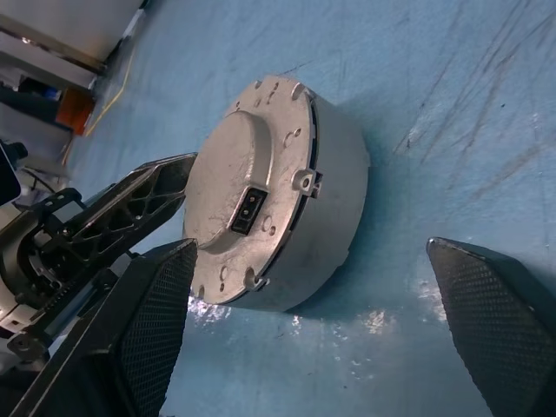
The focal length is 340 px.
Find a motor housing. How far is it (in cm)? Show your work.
Pixel: (338, 203)
Endpoints: (260, 310), (291, 78)
Apparent span = sqrt((291 - 260)**2 + (310 - 78)**2) = 234 px
True span ~ 8.7 cm
Distance = focal length * true span / apparent span = 340 * 8.7 / 234 = 12.6 cm
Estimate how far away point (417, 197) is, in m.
0.124
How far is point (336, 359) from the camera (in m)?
0.133
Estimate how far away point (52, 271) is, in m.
0.150
